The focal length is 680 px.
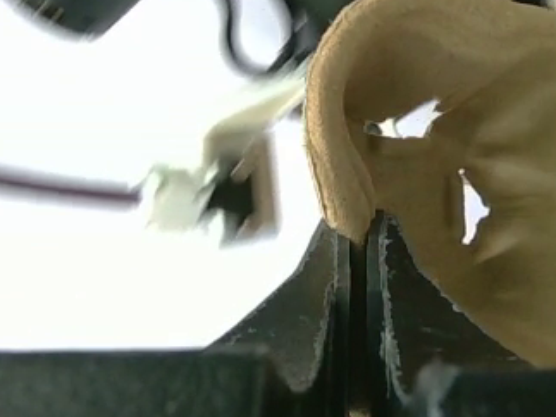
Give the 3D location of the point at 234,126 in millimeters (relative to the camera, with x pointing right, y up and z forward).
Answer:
(-14, 27, 225)

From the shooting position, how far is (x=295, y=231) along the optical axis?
0.801 m

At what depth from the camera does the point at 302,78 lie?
237mm

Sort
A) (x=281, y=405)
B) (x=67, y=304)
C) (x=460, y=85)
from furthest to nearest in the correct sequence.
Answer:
(x=67, y=304) > (x=460, y=85) > (x=281, y=405)

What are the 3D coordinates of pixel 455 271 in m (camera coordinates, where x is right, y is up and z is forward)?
(0.044, -0.016, 0.166)

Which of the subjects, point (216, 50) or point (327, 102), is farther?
point (216, 50)

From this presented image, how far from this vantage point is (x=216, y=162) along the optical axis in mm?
221

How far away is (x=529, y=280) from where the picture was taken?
0.168 meters

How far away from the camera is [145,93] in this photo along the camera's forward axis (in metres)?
0.804

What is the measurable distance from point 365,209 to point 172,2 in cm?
73.9

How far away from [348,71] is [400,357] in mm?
75

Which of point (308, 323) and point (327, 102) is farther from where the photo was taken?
point (327, 102)

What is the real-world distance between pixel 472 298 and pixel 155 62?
27.43 inches

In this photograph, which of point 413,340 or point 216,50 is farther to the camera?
point 216,50

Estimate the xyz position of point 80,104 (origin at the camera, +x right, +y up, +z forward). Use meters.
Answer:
(-0.225, 0.121, 0.803)

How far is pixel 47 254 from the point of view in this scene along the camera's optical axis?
791mm

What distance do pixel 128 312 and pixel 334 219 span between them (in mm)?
692

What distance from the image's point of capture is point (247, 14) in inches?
31.73

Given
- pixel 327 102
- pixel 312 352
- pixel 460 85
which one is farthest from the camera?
pixel 460 85

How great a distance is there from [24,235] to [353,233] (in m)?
0.729

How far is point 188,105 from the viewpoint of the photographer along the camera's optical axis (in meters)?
0.804

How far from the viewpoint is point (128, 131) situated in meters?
0.801
